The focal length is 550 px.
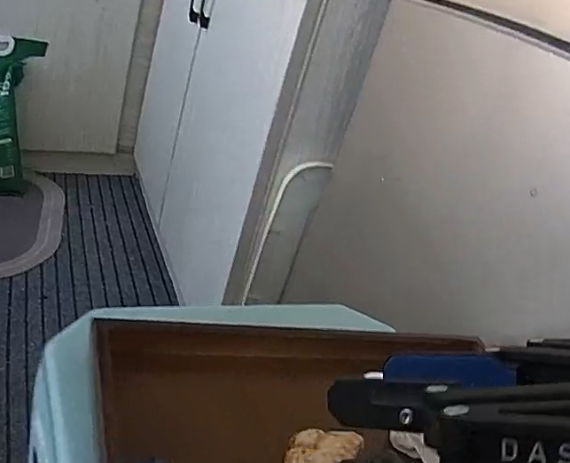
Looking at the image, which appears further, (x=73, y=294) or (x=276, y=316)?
(x=73, y=294)

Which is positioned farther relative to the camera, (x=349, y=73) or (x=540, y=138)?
(x=349, y=73)

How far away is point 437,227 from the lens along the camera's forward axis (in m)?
0.480

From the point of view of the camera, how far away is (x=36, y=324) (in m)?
0.897

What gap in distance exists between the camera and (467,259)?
44.3 cm

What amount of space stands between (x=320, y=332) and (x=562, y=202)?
0.199 m

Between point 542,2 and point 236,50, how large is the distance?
518 millimetres

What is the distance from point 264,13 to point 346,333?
0.524m

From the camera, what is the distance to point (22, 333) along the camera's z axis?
866 mm

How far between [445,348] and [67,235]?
1018 mm

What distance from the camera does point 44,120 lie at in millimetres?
1365

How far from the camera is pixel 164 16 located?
129.5 centimetres

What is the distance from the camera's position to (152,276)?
3.711ft

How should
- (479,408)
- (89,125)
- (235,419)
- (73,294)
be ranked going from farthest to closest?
1. (89,125)
2. (73,294)
3. (235,419)
4. (479,408)

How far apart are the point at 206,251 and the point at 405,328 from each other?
1.393 ft

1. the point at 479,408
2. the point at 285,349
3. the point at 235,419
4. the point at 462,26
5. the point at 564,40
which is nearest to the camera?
the point at 479,408

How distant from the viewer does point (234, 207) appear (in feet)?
2.476

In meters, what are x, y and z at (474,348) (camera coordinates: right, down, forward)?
(0.141, 0.081, 0.380)

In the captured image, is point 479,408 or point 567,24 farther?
point 567,24

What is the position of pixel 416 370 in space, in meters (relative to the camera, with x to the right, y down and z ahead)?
(0.055, 0.056, 0.215)

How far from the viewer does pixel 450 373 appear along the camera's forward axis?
205 mm

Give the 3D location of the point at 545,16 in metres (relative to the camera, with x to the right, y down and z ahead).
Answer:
(0.203, -0.176, 0.370)

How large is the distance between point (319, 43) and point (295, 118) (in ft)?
0.324
